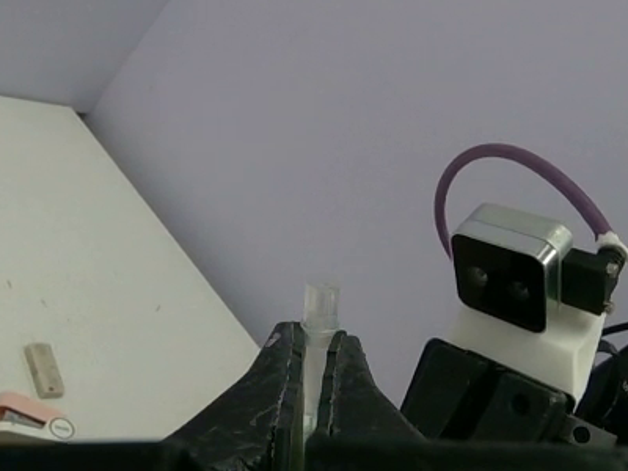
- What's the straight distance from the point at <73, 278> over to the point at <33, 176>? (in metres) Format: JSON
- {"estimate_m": 0.161}
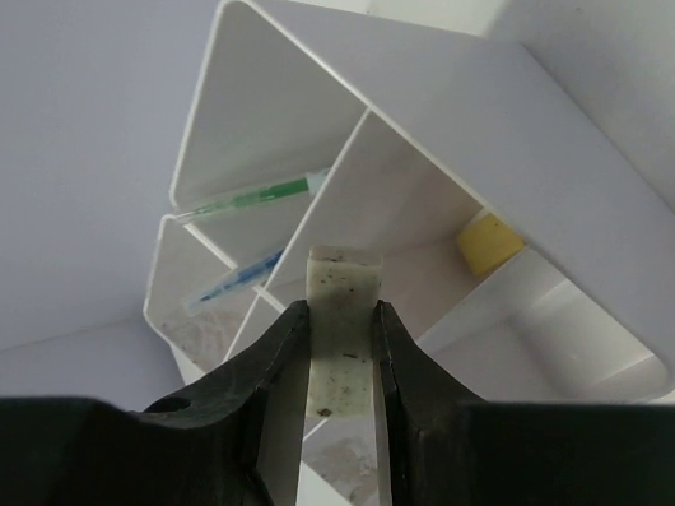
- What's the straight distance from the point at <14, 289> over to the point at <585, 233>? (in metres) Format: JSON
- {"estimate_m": 0.625}
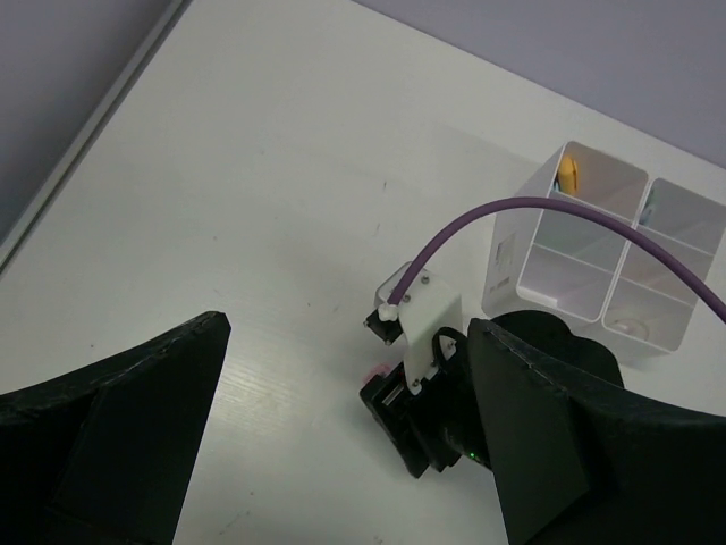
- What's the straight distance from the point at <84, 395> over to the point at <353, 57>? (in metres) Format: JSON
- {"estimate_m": 0.577}
